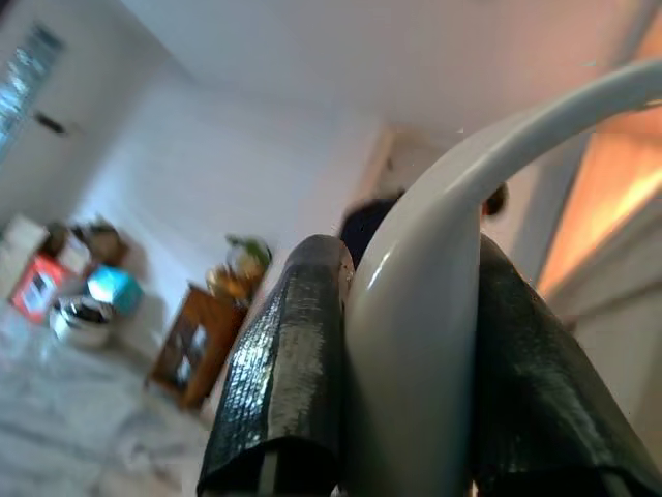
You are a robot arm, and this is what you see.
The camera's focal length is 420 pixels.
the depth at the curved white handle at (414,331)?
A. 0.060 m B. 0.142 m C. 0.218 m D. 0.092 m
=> A
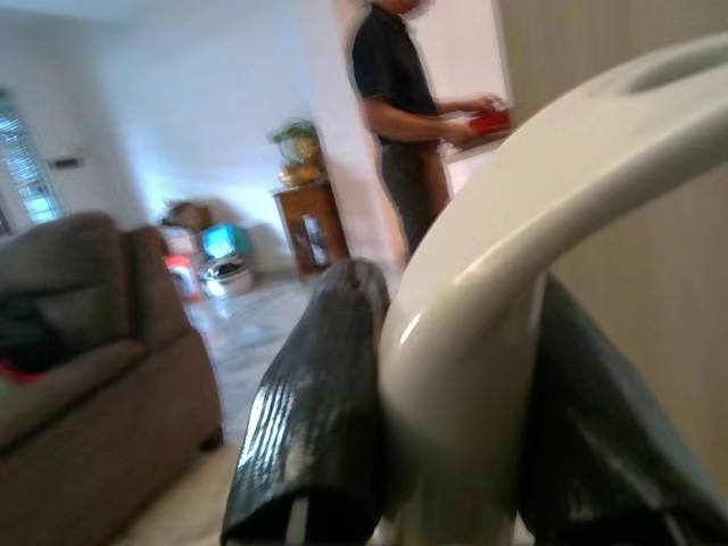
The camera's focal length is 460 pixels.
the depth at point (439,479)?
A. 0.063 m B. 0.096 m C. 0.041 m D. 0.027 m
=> A
